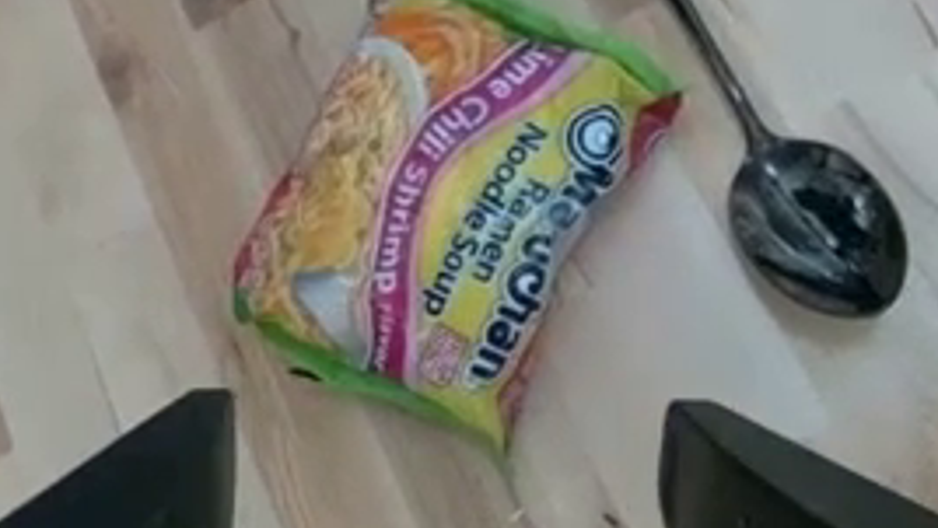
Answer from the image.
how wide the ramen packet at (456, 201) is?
approximately 9.7 centimeters

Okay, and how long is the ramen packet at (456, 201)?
approximately 13.8 centimeters

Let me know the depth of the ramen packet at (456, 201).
approximately 35.2 centimeters

